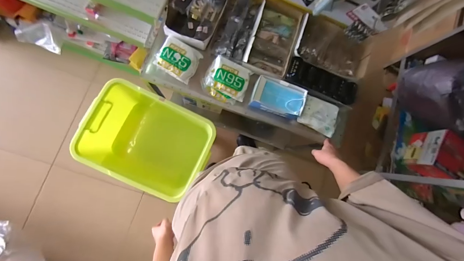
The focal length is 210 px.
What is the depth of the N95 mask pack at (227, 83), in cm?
75.6
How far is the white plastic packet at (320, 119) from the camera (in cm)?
78.6
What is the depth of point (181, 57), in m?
0.728
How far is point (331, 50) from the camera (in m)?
0.756
